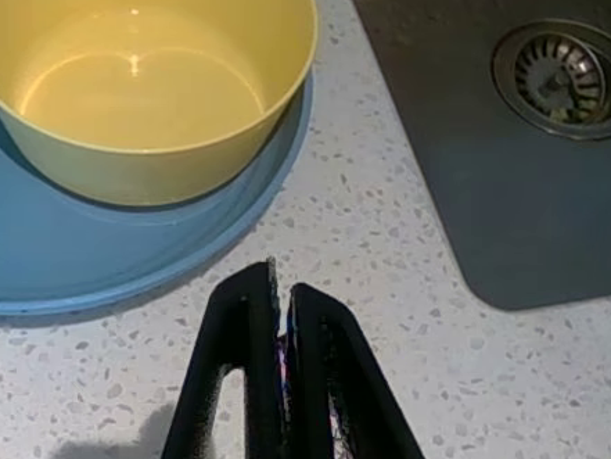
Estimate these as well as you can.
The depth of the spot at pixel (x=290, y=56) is 12 inches.
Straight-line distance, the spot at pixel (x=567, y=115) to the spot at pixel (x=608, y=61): 3 inches.
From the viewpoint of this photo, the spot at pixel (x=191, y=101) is 13 inches away.
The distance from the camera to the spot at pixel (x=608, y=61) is 29 inches.
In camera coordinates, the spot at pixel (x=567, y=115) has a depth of 27 inches.
